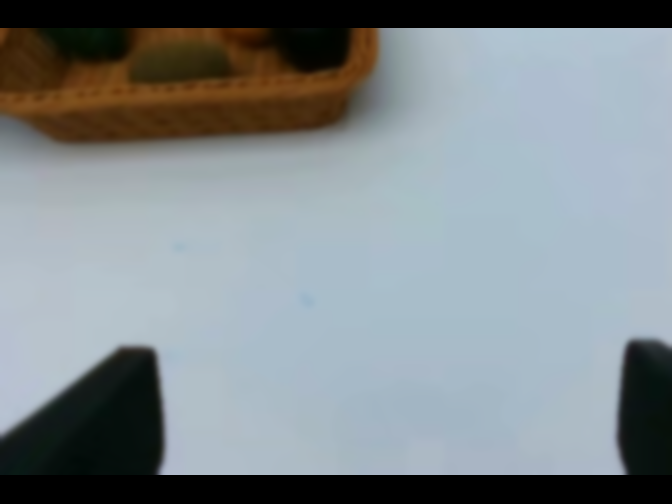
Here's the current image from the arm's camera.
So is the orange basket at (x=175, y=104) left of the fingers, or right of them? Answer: left
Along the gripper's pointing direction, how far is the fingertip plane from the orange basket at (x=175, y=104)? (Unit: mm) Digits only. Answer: 384
